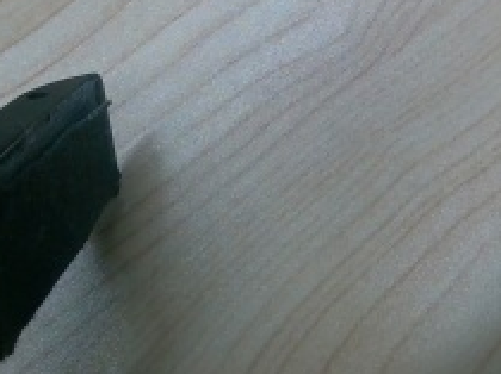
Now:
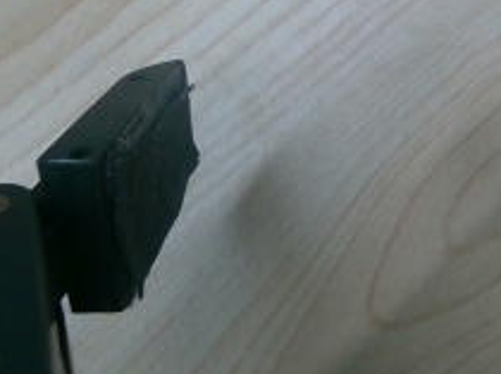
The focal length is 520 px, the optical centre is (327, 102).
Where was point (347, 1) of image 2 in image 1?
[254, 87]
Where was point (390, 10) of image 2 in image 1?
[308, 102]
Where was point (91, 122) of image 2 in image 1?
on the gripper
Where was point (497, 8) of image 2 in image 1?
[440, 106]
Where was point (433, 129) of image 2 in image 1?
[356, 267]
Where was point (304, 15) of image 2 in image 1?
[198, 103]
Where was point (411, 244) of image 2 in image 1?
out of view
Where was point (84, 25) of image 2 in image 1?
out of view
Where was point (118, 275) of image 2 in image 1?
on the gripper
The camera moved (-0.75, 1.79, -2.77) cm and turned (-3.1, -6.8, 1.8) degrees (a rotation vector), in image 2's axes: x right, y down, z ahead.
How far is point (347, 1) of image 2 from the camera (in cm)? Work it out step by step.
In image 1: (254, 87)
Lens distortion: small
Corrected for the turn = (254, 87) rotated by (3.1, 6.8, -1.8) degrees = (315, 60)
Parallax in y = 60 - 1 = 59 px
Pixels from centre = 60 - 102 = -42 px
Depth = (focal length * move down - pixels from centre * move ahead) / parallax = (520 * 1.79 - (-42) * (-2.77)) / 59 = (930.8 - 116.34) / 59 = 814.46 / 59 = 13.8 cm
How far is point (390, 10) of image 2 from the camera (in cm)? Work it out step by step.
In image 1: (308, 102)
Lens distortion: small
Corrected for the turn = (308, 102) rotated by (3.1, 6.8, -1.8) degrees = (369, 73)
Parallax in y = 73 - 10 = 63 px
Pixels from centre = 73 - 102 = -29 px
Depth = (focal length * move down - pixels from centre * move ahead) / parallax = (520 * 1.79 - (-29) * (-2.77)) / 63 = (930.8 - 80.33) / 63 = 850.47 / 63 = 13.5 cm
